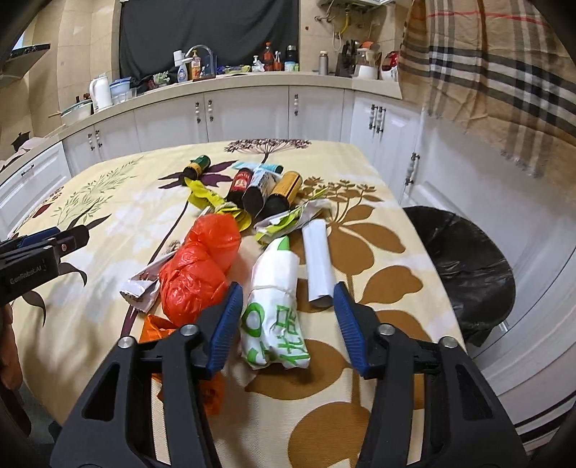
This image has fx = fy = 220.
less depth (the spot at (254, 331) vs the spot at (184, 74)) = spot at (254, 331)
the spot at (432, 190) camera range (inches) = 21.9
3D dist the spot at (261, 361) to the spot at (254, 331) (inches) = 0.6
depth reading for the spot at (458, 225) (inches) = 13.9
